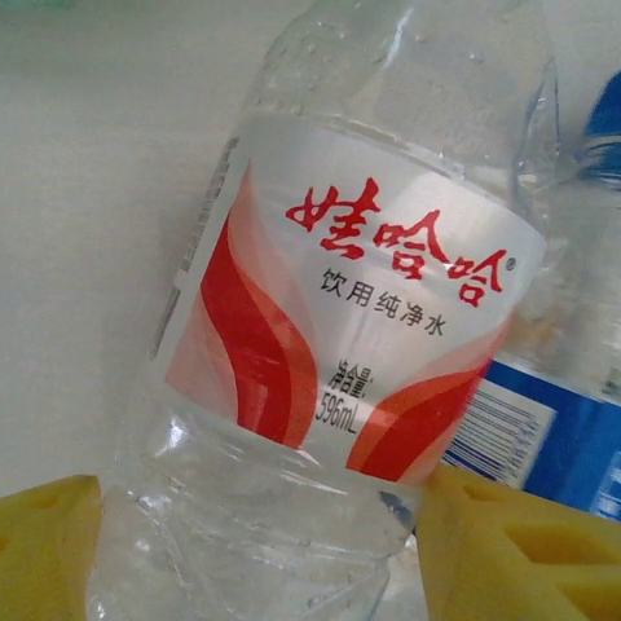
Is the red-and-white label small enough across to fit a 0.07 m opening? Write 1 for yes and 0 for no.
1
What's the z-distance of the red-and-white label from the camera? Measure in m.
That's 0.078 m.
